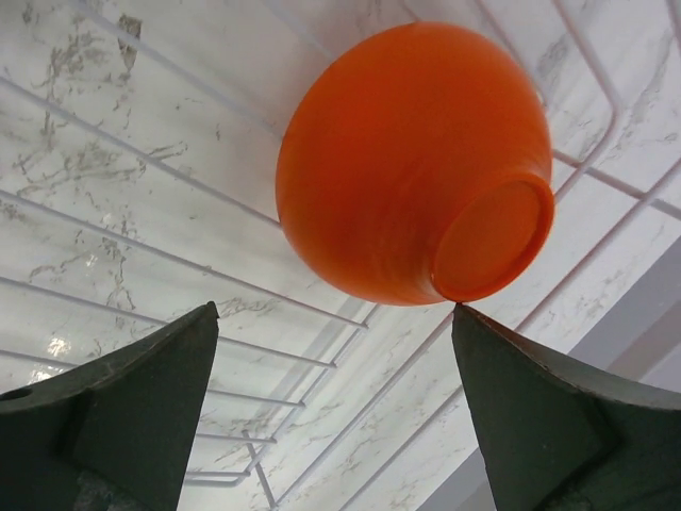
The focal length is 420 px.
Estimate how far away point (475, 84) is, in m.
0.13
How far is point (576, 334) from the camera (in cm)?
36.5
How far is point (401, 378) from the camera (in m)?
0.30
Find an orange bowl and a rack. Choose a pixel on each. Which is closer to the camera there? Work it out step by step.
Orange bowl: pixel (415, 197), depth ≈ 12.0 cm
Rack: pixel (259, 447), depth ≈ 28.0 cm
Compare the depths: 12.0 < 28.0
Closer to the camera: orange bowl
